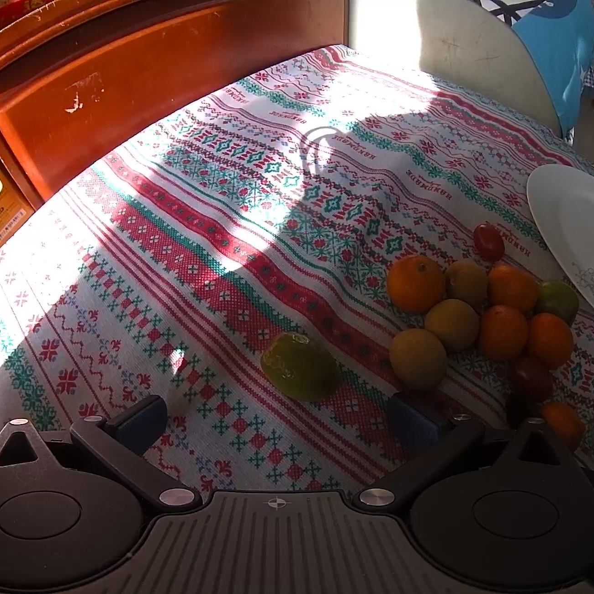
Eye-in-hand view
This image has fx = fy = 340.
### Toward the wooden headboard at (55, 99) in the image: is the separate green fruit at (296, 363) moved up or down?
Up

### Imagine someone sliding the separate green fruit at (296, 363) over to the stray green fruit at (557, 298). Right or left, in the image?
Right

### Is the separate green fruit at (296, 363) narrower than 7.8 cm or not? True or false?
True

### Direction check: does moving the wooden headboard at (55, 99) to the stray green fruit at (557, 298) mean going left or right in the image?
Right

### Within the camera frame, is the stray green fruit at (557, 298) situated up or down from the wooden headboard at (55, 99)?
Down

